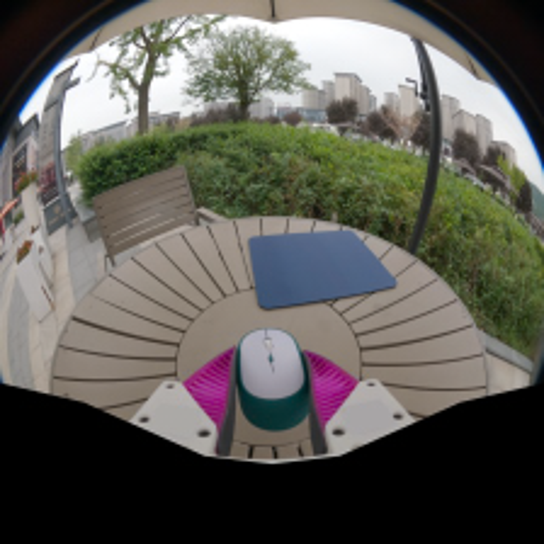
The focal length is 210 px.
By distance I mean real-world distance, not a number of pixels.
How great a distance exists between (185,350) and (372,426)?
0.250 metres

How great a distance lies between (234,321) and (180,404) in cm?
21.7

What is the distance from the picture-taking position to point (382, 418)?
0.063 m

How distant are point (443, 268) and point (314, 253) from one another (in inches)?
54.96

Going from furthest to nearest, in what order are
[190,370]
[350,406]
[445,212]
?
1. [445,212]
2. [190,370]
3. [350,406]

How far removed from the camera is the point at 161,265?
0.394 m

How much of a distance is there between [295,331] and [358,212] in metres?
1.385

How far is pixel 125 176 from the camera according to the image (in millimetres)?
2244

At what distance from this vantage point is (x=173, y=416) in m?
0.068

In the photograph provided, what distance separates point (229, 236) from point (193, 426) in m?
0.447

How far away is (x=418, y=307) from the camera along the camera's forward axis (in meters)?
0.302

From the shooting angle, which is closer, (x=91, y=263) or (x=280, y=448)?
(x=280, y=448)

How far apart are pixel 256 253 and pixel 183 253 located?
0.159 metres

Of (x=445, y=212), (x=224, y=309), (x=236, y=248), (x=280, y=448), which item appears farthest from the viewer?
(x=445, y=212)

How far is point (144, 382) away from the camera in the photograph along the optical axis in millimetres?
205

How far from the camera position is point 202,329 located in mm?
281

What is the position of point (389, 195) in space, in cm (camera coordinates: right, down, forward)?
(80.5, -51.9, 123.1)

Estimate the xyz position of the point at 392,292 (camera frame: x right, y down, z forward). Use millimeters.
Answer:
(213, 38, 334)

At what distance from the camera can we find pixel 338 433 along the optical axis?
6.3 cm

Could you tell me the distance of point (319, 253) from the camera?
0.420 metres

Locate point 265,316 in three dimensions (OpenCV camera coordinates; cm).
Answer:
(-0.9, 6.6, 30.1)

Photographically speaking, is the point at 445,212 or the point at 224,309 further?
the point at 445,212

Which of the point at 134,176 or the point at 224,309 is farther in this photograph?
the point at 134,176
